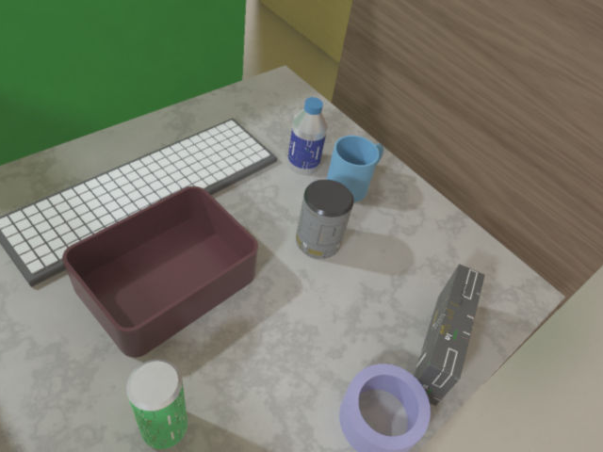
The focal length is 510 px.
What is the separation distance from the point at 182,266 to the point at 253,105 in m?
0.40

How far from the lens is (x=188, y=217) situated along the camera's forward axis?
2.679 feet

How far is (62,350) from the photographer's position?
0.67 m

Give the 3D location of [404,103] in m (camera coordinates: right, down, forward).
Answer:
(0.237, -0.282, 1.162)

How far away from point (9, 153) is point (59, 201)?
32.9cm

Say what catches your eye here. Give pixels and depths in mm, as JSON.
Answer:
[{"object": "bottle", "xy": [307, 137], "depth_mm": 852}, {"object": "can", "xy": [323, 217], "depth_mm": 727}, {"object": "box", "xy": [449, 333], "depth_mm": 642}]

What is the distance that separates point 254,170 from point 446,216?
1.142 feet

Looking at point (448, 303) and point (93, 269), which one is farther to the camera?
point (93, 269)

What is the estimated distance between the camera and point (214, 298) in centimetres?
70.9

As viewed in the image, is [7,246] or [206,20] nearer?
[7,246]

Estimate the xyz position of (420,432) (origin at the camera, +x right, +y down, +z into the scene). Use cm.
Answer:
(14.2, 24.6, 60.2)

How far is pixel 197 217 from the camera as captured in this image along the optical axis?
2.698 ft

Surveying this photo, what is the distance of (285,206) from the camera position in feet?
2.84

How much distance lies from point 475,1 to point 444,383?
688 mm

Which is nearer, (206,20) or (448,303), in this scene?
(448,303)

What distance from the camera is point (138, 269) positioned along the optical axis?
29.53 inches

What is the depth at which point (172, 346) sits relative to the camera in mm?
686

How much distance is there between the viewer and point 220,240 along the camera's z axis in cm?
80.1
